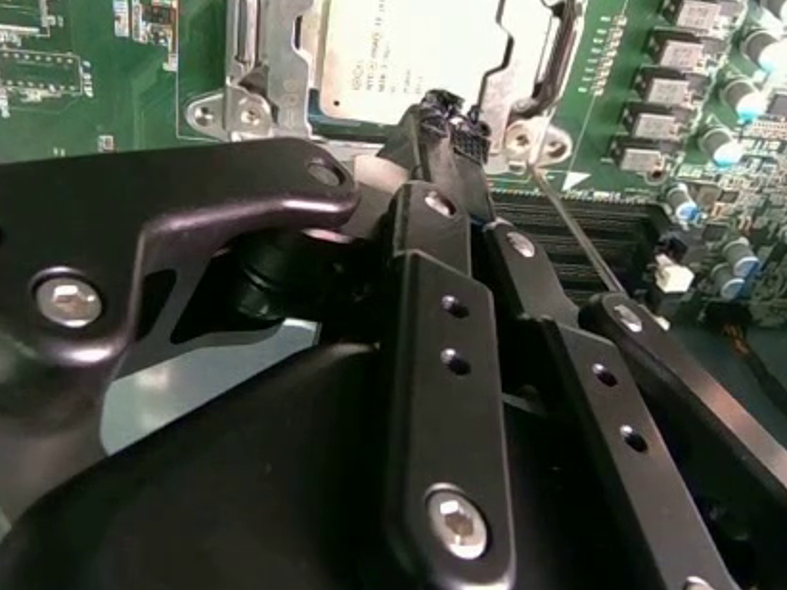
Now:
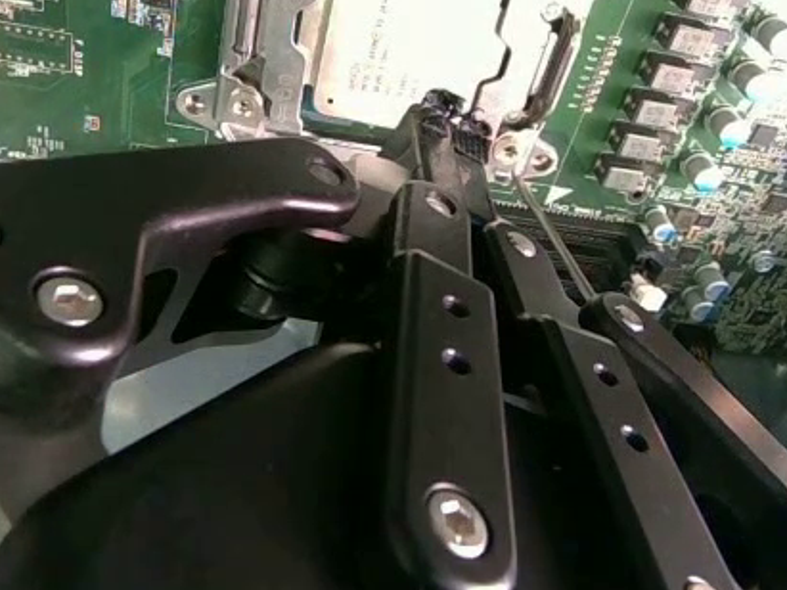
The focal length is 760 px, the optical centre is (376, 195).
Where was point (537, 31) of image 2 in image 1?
[538, 17]
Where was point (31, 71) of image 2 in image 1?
[43, 96]
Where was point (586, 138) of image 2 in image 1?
[599, 121]
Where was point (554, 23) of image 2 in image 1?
[555, 8]
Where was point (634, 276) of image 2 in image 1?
[659, 257]
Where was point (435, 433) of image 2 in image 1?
on the gripper
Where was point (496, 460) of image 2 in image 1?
on the gripper
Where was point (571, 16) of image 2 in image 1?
out of view
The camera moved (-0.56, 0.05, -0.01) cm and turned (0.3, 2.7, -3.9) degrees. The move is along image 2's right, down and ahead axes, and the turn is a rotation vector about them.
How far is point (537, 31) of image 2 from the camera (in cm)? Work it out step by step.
Same point in image 1: (538, 17)
Lens distortion: small
Without the rotation = (538, 17) rotated by (-0.3, -2.7, 3.9) degrees = (512, 33)
Parallax in x = 512 - 537 = -25 px
Pixels from centre = 512 - 376 = 136 px
Depth = (focal length * move right - pixels from centre * move ahead) / parallax = (760 * (-0.56) - 136 * (-0.01)) / (-25) = (-425.6 - (-1.36)) / (-25) = -424.24 / (-25) = 17.0 cm
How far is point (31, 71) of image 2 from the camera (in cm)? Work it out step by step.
Same point in image 1: (43, 96)
Lens distortion: small
Without the rotation = (43, 96) rotated by (-0.3, -2.7, 3.9) degrees = (7, 74)
Parallax in x = 7 - 31 = -24 px
Pixels from centre = 7 - 376 = -369 px
Depth = (focal length * move right - pixels from centre * move ahead) / parallax = (760 * (-0.56) - (-369) * (-0.01)) / (-24) = (-425.6 - 3.69) / (-24) = -429.29 / (-24) = 17.9 cm
